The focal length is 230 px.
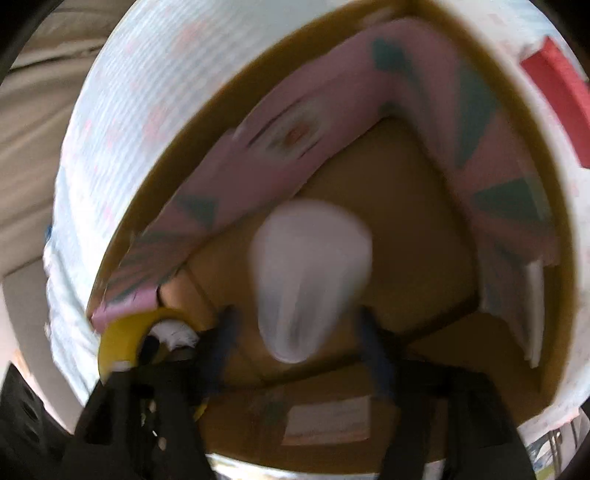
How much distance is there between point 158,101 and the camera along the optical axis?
6.66 inches

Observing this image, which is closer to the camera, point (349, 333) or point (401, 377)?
point (401, 377)

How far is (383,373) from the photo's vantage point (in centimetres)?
7.2

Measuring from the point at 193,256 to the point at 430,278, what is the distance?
195mm

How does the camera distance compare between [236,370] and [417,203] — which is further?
[236,370]

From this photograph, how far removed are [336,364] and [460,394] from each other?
0.14m

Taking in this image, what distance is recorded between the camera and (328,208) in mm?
145

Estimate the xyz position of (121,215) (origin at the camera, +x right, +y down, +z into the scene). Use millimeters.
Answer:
(-240, -50, 243)

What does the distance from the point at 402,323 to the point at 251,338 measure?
13.1 centimetres

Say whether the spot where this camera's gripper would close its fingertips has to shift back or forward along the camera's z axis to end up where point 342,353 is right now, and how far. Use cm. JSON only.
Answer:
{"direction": "forward", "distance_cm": 4.1}

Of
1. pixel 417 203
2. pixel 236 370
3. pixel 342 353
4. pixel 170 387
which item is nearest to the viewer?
pixel 170 387

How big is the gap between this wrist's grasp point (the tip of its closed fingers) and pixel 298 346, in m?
0.03

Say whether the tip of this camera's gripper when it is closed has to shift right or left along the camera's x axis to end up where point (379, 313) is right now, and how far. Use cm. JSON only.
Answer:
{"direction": "right", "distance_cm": 6.1}

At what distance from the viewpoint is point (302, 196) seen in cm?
14.8

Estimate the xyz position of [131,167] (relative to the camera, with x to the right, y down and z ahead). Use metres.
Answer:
(-0.198, -0.102, 0.209)

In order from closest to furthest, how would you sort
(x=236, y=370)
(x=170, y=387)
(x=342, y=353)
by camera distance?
(x=170, y=387)
(x=342, y=353)
(x=236, y=370)

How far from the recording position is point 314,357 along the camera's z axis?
179 millimetres

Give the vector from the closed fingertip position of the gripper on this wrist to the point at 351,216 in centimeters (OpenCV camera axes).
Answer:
(3.6, -5.9, 1.3)

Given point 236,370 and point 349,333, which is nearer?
point 349,333

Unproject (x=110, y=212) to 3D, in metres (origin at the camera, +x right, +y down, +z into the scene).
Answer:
(-0.277, -0.059, 0.254)

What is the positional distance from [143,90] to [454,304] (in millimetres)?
378

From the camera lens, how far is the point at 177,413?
0.155ft

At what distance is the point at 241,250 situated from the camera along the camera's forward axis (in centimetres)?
17.6

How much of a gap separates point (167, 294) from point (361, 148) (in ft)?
0.76

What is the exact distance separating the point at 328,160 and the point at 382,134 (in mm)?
40

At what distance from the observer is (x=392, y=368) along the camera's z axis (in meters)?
0.07

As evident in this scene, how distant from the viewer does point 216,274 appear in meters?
0.19
